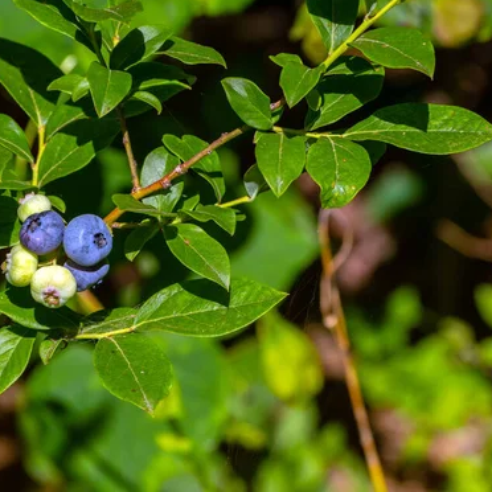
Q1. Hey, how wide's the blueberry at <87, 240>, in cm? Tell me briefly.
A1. For the blueberry at <87, 240>, the width is 1.1 cm.

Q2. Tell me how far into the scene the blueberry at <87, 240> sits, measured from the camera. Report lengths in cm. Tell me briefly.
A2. From the lens, the blueberry at <87, 240> is about 29.4 cm away.

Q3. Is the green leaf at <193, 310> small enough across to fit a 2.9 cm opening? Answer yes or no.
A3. Yes

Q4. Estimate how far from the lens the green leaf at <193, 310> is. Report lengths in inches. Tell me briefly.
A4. The green leaf at <193, 310> is at a depth of 12.6 in.

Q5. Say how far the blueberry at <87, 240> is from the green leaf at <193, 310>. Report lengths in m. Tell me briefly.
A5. Between the blueberry at <87, 240> and the green leaf at <193, 310>, the distance is 0.038 m.

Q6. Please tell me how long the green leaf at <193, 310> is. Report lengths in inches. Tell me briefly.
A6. The estimate for the length of the green leaf at <193, 310> is 2.0 in.

